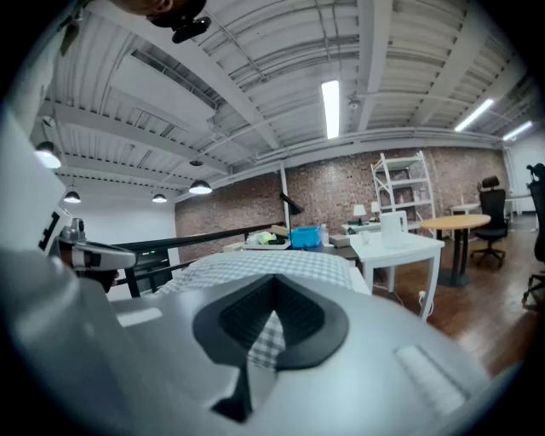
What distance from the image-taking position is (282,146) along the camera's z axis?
3.080m

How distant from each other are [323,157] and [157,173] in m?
5.205

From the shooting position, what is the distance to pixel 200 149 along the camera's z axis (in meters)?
2.832

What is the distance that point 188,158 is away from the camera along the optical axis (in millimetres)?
2637

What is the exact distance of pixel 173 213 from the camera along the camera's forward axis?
5504 mm

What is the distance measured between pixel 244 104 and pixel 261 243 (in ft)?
6.510

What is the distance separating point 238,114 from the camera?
1960 millimetres

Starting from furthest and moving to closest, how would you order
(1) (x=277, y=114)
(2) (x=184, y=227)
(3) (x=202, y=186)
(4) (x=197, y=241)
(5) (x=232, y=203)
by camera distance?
1. (2) (x=184, y=227)
2. (5) (x=232, y=203)
3. (3) (x=202, y=186)
4. (1) (x=277, y=114)
5. (4) (x=197, y=241)

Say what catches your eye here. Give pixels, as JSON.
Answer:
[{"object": "round wooden table", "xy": [456, 223]}]

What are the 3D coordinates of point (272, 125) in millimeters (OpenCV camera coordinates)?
(-21, -1825, 2402)

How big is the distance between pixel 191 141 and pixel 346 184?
12.199 feet

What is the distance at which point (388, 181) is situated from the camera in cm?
180.6

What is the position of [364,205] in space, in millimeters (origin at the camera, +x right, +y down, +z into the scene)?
(2010, -152, 2526)

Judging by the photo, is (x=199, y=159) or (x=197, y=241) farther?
(x=199, y=159)

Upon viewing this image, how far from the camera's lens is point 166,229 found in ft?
16.719

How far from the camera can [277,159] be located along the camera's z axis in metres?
3.319

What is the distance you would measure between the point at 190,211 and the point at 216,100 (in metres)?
4.796

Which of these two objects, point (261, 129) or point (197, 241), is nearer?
point (197, 241)
